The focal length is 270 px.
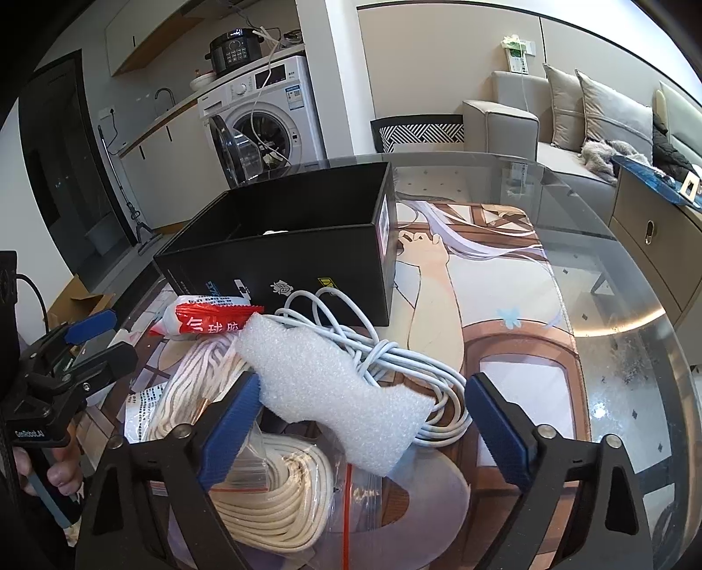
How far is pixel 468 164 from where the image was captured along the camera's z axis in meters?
0.45

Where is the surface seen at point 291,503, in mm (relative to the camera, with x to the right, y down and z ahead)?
(-31, 86, 89)

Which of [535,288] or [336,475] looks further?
[535,288]

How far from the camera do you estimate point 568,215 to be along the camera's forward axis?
10.01 inches

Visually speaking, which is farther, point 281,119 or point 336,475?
point 281,119

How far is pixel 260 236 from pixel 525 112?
39.13 inches

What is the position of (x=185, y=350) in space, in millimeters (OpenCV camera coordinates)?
(-150, 39, 188)

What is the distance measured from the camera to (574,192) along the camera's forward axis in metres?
0.30

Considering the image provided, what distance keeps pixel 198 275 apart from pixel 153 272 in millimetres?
261

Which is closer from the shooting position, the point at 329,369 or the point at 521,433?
the point at 521,433

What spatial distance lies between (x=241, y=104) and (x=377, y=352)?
4.309 feet

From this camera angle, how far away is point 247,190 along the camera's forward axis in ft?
0.77

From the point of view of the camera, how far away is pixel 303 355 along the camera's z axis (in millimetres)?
110

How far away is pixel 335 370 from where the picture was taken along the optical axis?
0.11m

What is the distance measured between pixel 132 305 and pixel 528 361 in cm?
44.3

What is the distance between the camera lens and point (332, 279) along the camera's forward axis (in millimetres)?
151

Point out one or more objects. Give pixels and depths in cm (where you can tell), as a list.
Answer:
- red-and-white packet [206, 322]: 14.0 cm
- glass tabletop [623, 333]
- open black box [290, 246]: 13.9 cm
- coiled white cable [395, 351]

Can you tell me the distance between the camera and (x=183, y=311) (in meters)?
0.13
